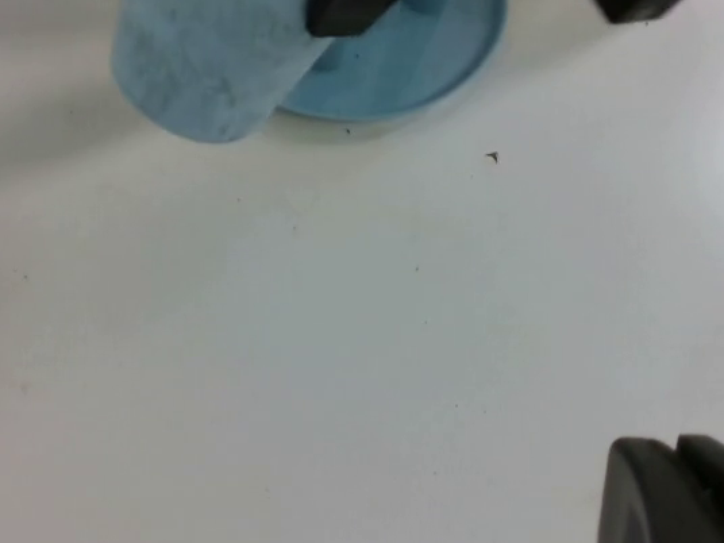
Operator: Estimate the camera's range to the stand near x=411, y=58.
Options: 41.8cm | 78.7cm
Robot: 41.8cm
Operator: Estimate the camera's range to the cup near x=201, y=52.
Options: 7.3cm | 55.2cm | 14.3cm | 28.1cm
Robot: 28.1cm
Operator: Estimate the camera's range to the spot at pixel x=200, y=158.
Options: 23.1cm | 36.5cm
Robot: 36.5cm
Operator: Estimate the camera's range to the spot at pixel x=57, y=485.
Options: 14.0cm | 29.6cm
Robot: 29.6cm
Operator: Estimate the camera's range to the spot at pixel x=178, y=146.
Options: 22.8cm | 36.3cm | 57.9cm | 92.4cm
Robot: 36.3cm
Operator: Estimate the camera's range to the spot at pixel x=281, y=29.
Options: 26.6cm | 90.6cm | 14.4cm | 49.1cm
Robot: 26.6cm
